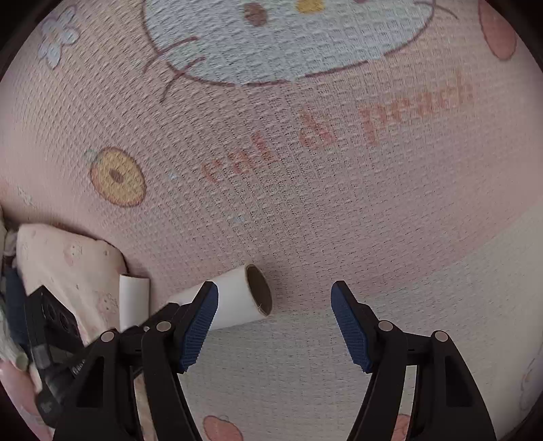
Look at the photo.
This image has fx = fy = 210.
The distance from the camera to the spot at pixel column 171, row 113 comes out to 11.8 centimetres.
Seen from the camera, the spot at pixel column 380, row 353 lies at a depth of 5.9 centimetres.
The nearer to the camera, of the spot at pixel column 130, row 84 and the spot at pixel column 190, row 351, is the spot at pixel column 190, row 351.
Between the spot at pixel column 400, row 338 and the spot at pixel column 152, row 155, the more distant from the lens is the spot at pixel column 152, row 155.
The spot at pixel column 201, row 310 lies at roughly 8.6 centimetres from the camera.
